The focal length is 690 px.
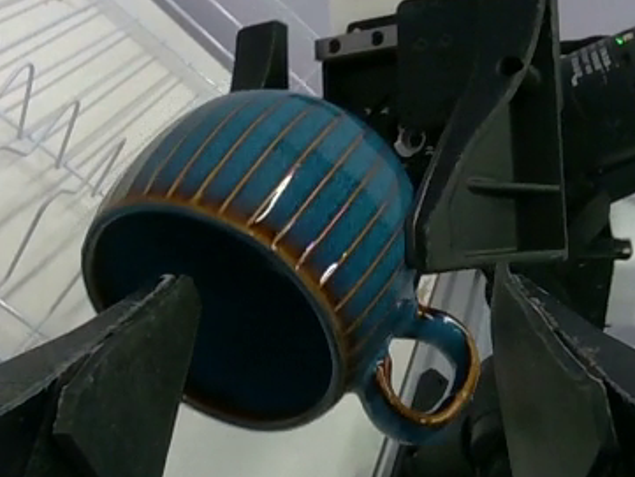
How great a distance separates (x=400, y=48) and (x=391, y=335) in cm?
13.3

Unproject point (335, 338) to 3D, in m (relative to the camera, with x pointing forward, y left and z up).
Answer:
(0.157, -0.004, -0.023)

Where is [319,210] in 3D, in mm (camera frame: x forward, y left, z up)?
(156, -1, 6)

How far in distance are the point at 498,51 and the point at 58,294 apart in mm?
329

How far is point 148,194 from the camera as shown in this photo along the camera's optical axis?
0.16 meters

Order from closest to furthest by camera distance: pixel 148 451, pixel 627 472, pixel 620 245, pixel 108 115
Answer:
pixel 627 472 < pixel 148 451 < pixel 620 245 < pixel 108 115

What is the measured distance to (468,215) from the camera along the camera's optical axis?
19.5cm

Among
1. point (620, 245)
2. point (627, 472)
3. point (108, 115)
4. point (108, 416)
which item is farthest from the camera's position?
point (108, 115)

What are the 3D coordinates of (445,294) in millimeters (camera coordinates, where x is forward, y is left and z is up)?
(707, -134, -58)

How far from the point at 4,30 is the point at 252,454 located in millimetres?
363

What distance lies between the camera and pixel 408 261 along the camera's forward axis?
0.17 metres

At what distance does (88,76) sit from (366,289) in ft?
1.53

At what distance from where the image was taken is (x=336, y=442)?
520 mm

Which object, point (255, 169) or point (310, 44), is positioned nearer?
point (255, 169)

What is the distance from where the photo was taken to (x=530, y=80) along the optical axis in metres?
0.22

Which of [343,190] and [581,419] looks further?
[343,190]

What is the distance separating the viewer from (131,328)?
122 mm

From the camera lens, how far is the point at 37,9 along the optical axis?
1.844 ft

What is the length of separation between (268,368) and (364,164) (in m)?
0.07

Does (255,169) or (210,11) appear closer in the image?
(255,169)

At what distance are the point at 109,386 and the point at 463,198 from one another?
0.12 meters

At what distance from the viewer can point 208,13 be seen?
713 millimetres

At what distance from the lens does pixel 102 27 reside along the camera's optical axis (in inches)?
23.66
